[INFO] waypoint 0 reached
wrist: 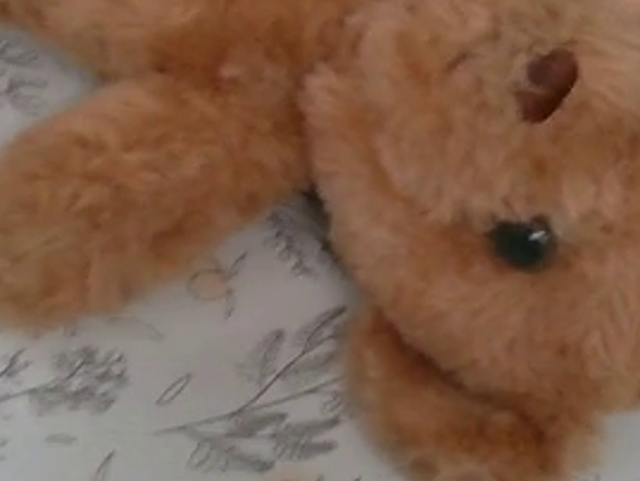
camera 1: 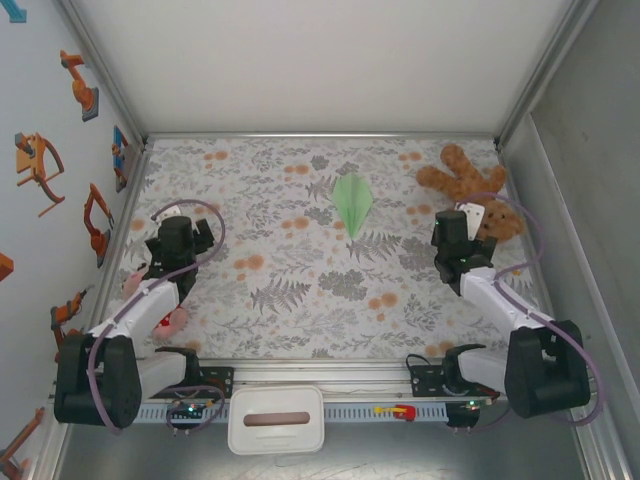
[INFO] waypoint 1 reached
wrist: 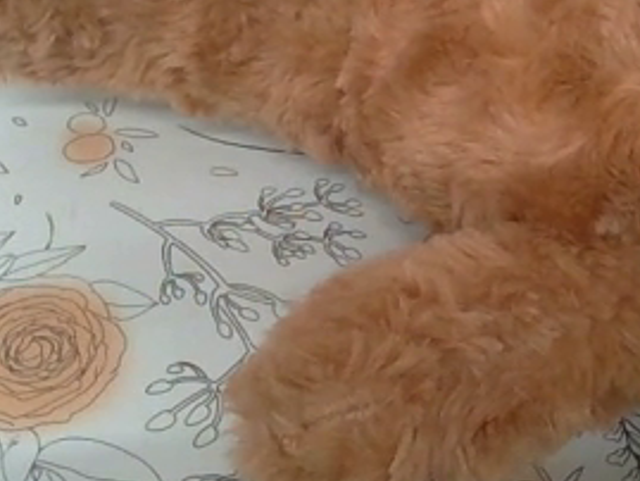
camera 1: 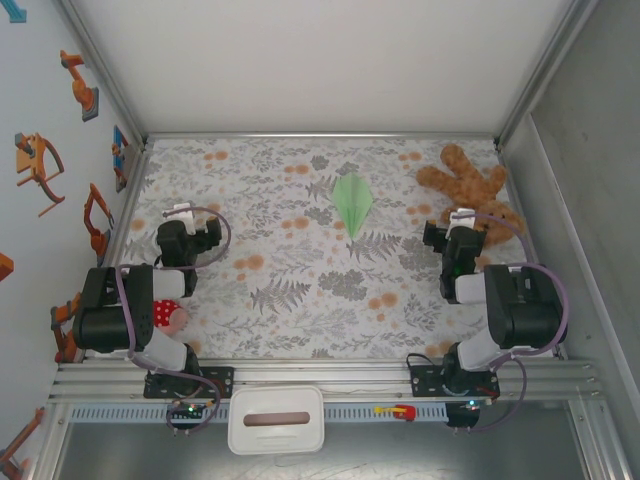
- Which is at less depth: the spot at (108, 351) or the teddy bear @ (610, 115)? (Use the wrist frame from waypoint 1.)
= teddy bear @ (610, 115)
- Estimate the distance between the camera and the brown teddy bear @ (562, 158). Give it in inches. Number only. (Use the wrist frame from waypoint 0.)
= 7.1
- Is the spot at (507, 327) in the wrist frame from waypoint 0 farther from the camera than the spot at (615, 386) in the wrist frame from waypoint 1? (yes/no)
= yes
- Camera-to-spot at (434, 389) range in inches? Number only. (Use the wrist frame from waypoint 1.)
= 6.2
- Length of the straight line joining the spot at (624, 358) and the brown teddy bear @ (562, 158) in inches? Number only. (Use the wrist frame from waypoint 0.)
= 1.9
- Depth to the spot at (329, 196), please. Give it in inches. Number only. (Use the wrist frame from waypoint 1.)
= 9.4
